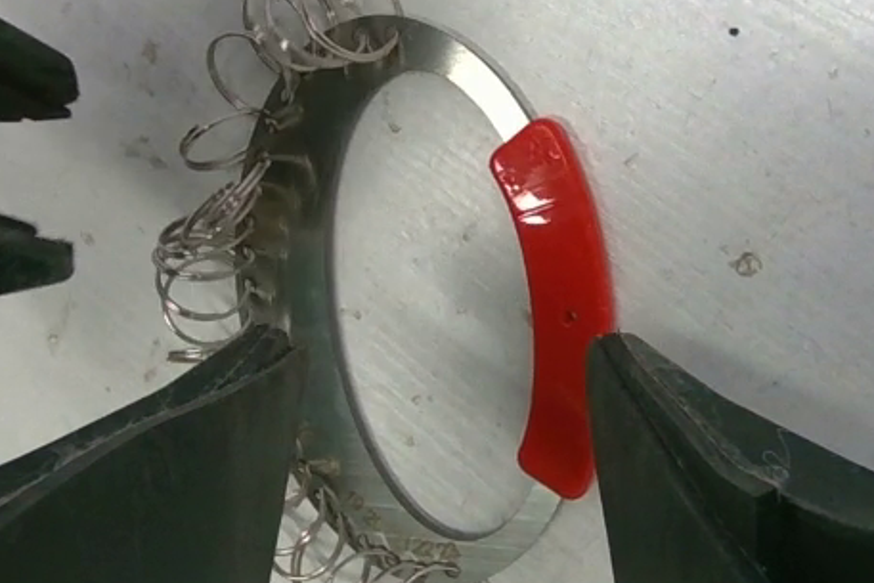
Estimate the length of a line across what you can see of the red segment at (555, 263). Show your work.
Actual size ≈ 8.3 cm
Opposite edges: (541, 119), (578, 498)
Size in the image = √((578 − 541)² + (498 − 119)²) = 381 px
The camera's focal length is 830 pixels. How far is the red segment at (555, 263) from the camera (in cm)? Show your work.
Depth = focal length × actual size ÷ size in the image = 830 × 8.3 ÷ 381 = 18.1 cm
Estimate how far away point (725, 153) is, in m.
0.161
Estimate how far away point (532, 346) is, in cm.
18.4
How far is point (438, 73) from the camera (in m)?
0.181
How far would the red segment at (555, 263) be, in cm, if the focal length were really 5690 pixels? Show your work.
Depth = focal length × actual size ÷ size in the image = 5690 × 8.3 ÷ 381 = 124.0 cm
